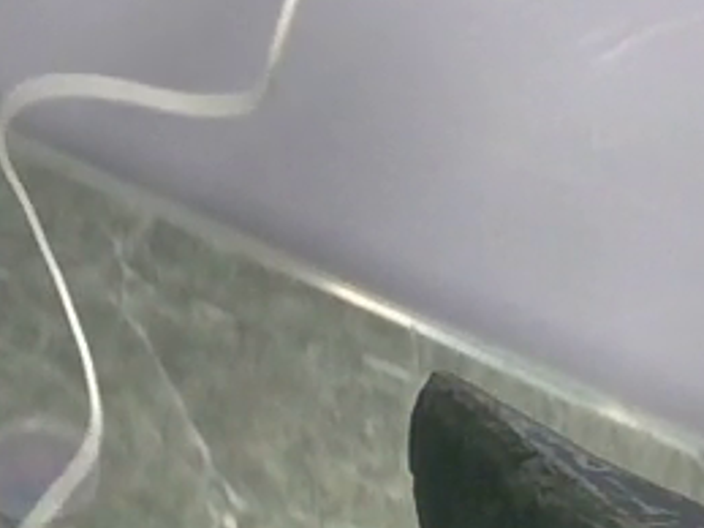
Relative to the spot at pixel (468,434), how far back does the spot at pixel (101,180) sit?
67.6 centimeters
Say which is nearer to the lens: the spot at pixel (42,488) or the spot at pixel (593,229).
the spot at pixel (42,488)
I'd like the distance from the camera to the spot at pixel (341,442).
67.2 centimeters
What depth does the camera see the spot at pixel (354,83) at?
75.0 centimeters
